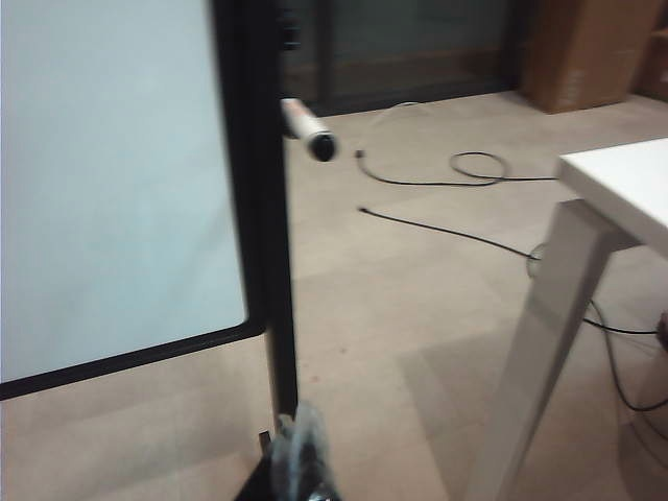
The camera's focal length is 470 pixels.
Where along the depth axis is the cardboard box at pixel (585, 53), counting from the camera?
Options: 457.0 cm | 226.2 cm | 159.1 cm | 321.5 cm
226.2 cm
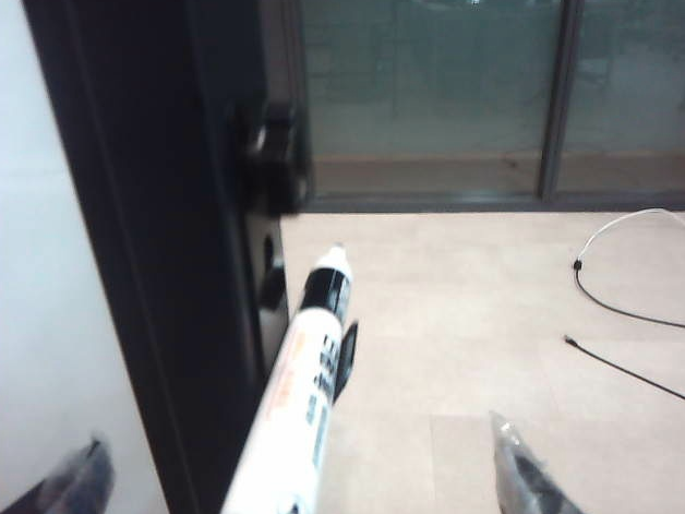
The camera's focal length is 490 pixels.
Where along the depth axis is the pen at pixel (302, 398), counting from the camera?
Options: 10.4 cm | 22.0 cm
10.4 cm
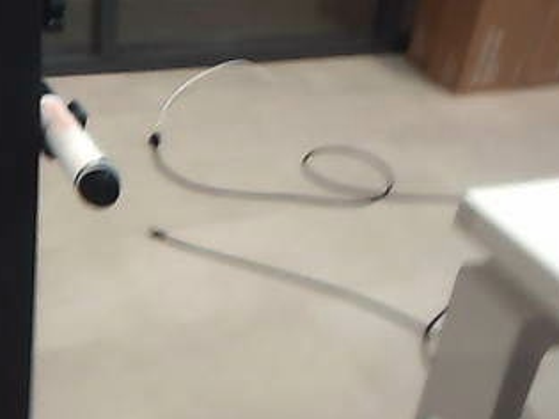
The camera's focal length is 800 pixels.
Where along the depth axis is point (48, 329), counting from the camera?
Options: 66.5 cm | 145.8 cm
145.8 cm
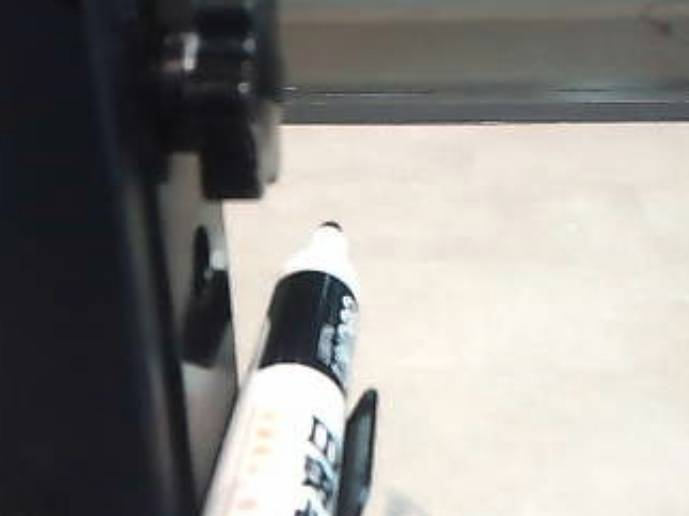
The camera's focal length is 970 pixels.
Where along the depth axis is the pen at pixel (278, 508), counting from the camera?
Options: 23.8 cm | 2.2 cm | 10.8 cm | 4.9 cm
10.8 cm
